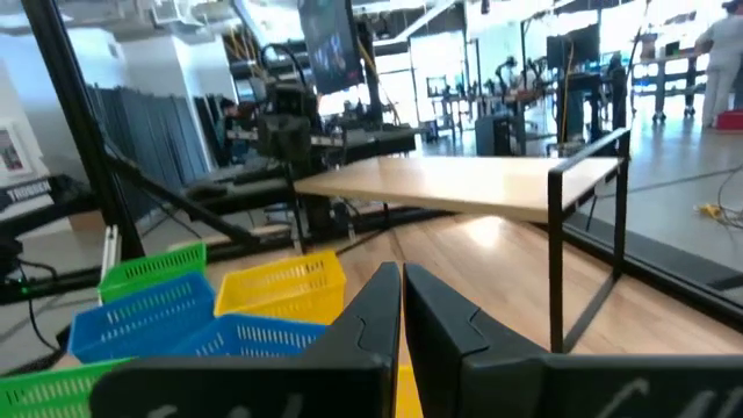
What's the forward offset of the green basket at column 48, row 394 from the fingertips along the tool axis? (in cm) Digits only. 17.1
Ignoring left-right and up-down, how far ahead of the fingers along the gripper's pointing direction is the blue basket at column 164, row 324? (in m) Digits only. 0.263
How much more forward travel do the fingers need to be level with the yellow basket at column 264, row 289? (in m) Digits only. 0.351
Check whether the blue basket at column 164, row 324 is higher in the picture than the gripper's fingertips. no
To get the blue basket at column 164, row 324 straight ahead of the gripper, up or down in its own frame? down
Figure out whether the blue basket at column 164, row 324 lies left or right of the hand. left
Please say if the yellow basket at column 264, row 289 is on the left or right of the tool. left
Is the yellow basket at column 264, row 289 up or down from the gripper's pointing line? down
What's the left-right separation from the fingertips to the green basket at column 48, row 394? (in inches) 12.2 left
